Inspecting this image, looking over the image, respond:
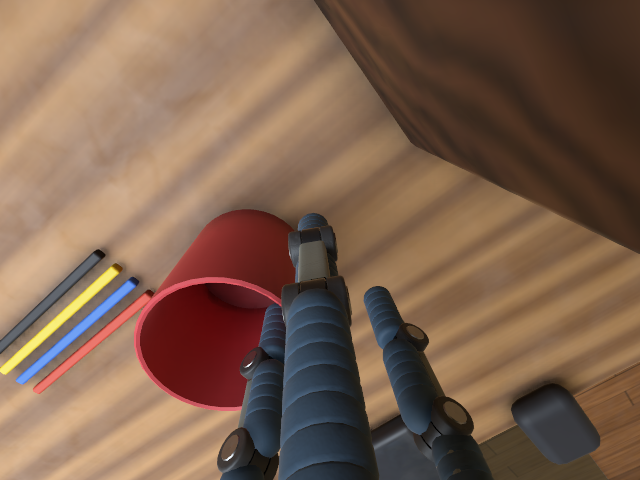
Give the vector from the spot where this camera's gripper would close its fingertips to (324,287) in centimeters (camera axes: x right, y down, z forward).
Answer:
(-0.1, -1.5, -8.4)

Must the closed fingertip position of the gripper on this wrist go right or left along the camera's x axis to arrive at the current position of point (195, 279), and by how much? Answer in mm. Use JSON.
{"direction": "left", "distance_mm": 61}

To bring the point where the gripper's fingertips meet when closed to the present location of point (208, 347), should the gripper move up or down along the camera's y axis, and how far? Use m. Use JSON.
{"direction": "down", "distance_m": 0.045}

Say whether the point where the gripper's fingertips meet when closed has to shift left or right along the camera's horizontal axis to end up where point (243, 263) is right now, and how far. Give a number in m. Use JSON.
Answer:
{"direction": "left", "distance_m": 0.042}

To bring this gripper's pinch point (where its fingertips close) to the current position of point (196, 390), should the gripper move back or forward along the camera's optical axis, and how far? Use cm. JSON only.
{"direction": "forward", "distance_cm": 2.1}

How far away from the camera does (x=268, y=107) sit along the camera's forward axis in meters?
0.219

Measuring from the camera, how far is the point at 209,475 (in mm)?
373

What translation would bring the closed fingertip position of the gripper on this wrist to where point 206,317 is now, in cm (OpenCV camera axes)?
(-8.7, 3.0, 7.3)

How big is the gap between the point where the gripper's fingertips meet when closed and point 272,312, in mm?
32

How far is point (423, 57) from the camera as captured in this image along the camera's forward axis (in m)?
0.108

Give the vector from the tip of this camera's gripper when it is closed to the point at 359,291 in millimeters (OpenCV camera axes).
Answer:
(31, 16, 107)

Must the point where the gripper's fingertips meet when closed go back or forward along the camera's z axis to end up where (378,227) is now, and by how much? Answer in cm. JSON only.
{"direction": "forward", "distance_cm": 8.4}

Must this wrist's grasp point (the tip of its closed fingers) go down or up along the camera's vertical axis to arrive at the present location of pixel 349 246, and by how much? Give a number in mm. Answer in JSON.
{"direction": "up", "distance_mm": 23}

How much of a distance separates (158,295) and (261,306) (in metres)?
0.127

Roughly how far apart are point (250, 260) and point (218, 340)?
0.092m

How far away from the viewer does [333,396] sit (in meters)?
0.057

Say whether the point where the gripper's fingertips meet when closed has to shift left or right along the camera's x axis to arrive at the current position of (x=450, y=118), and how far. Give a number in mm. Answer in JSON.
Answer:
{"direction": "right", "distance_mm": 47}

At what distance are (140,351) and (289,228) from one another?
0.124m

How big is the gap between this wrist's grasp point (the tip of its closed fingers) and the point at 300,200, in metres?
0.094

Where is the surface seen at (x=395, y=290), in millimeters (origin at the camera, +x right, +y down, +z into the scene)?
(65, 43, 282)
